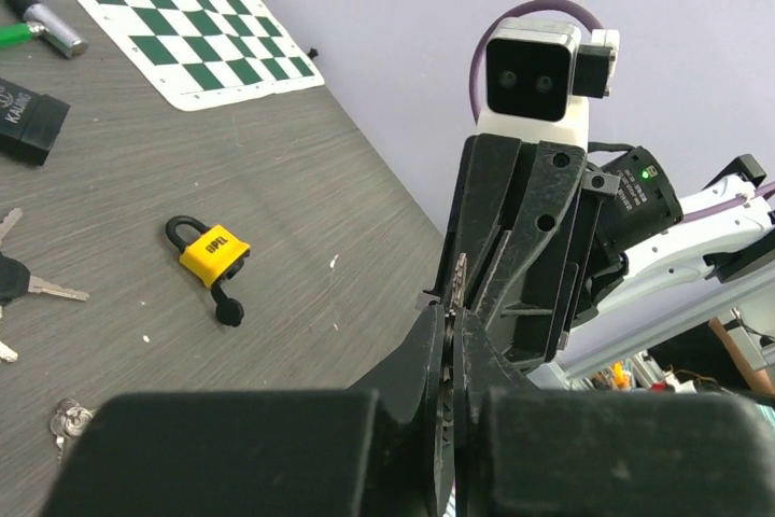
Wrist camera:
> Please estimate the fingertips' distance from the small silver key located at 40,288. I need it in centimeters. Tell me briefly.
Estimated at 30.2 centimeters.
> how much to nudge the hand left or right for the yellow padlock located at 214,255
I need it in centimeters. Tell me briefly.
I'd say 19.7 centimeters to the left.
